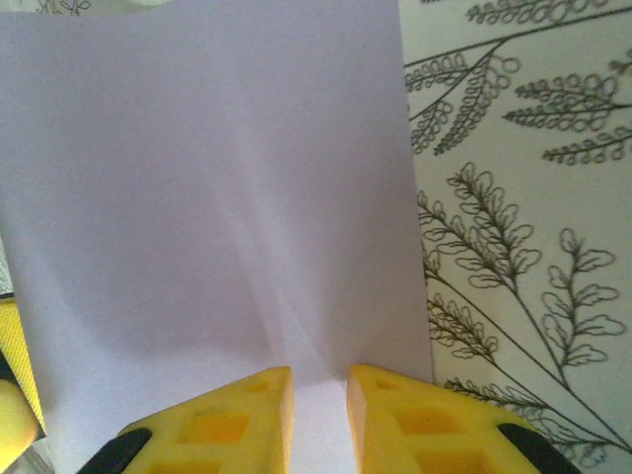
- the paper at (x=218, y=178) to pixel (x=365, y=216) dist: 4 cm
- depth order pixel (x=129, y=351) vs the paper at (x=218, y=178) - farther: pixel (x=129, y=351)
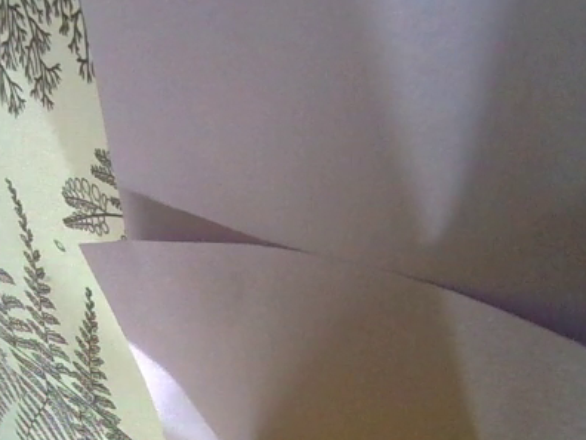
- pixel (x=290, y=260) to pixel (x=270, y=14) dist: 3 cm
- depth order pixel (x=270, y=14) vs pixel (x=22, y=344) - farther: pixel (x=22, y=344)
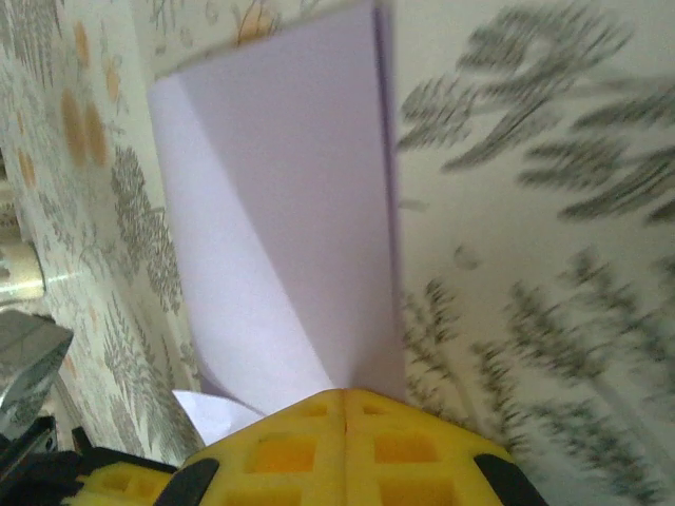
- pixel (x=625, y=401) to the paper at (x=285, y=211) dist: 7 cm
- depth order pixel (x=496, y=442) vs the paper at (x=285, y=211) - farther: the paper at (x=285, y=211)
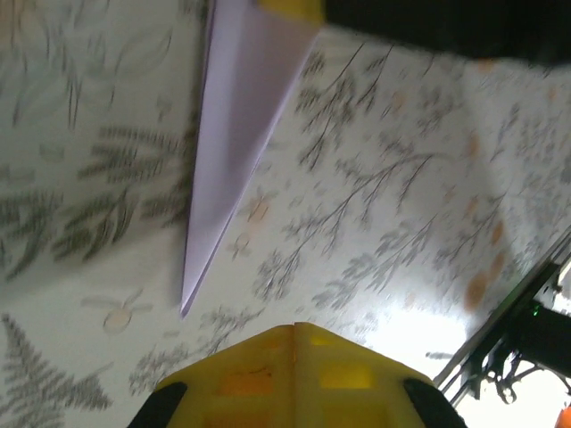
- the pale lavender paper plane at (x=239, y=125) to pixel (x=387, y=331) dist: 17 cm
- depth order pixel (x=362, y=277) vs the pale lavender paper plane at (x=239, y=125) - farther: pixel (x=362, y=277)
